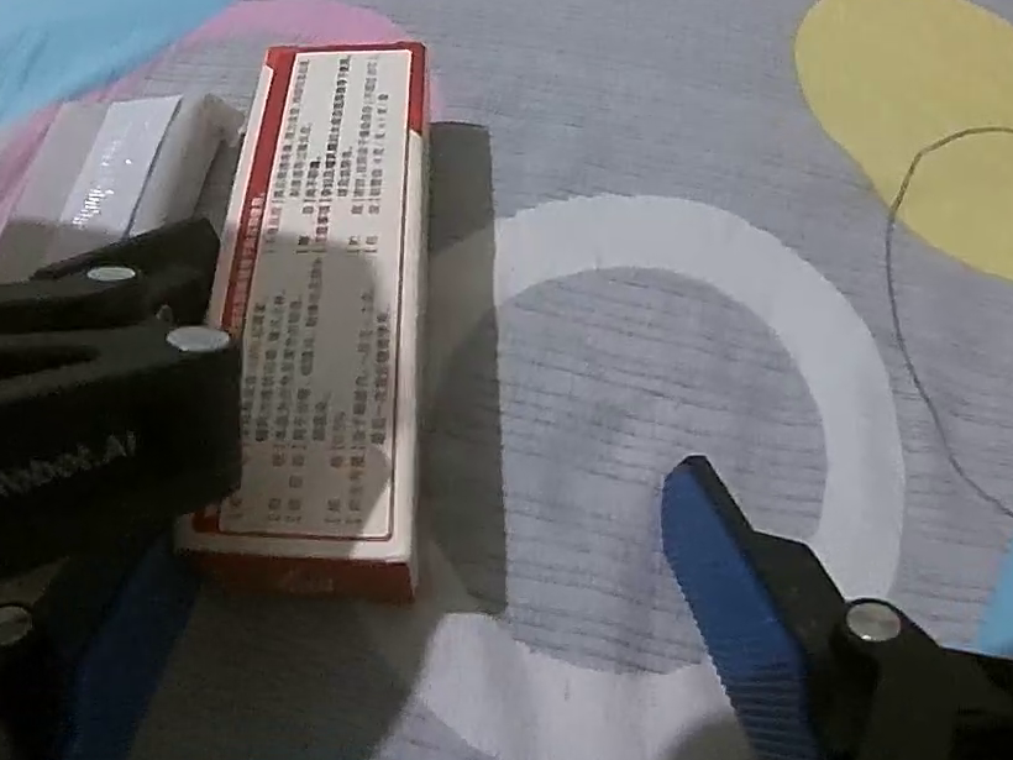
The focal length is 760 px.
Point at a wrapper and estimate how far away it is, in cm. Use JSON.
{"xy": [114, 169], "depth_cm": 14.2}
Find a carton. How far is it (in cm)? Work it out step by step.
Pixel: (336, 305)
Opposite edges: (210, 314), (421, 321)
Apparent size = sqrt((421 - 210)^2 + (321 - 314)^2) = 211 px
Real size ≈ 3.2 cm
Distance from the camera = focal length * real size / apparent size = 760 * 3.2 / 211 = 11.5 cm
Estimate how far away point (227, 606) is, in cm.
11.0
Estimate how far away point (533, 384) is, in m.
0.13
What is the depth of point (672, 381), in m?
0.13
